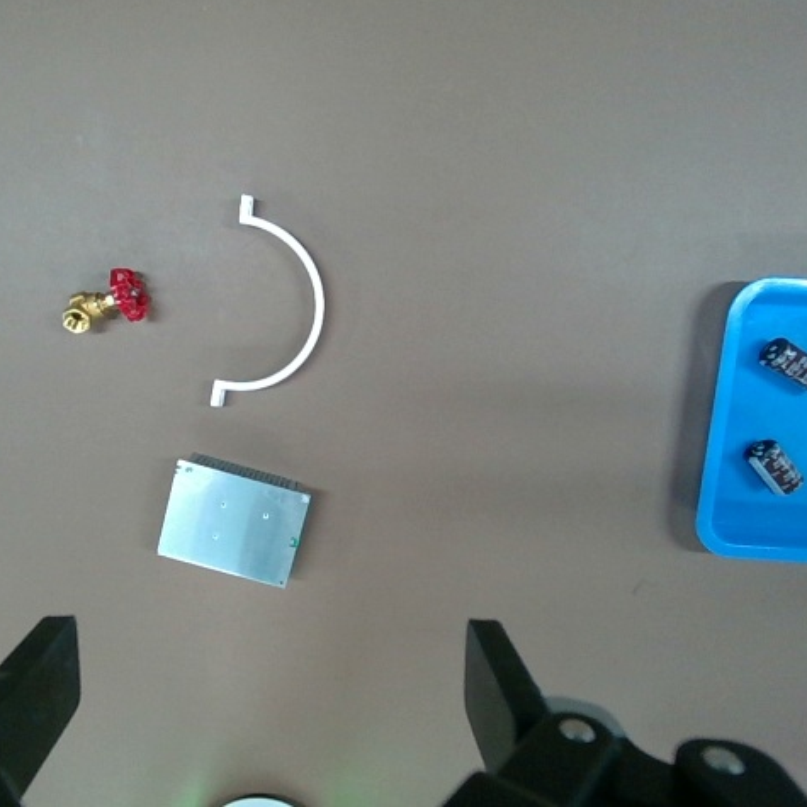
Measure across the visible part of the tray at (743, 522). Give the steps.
Actual size ≈ 26.1 cm
Opposite edges: (773, 279), (773, 558)
Apparent size = 558 - 279 = 279 px
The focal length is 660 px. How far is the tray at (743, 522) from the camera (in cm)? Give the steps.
Depth = focal length * actual size / apparent size = 660 * 26.1 / 279 = 61.7 cm
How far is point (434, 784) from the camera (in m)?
0.706
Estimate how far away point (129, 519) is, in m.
0.671
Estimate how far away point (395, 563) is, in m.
0.667
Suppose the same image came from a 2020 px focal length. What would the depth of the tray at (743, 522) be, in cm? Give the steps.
Depth = focal length * actual size / apparent size = 2020 * 26.1 / 279 = 189.0 cm
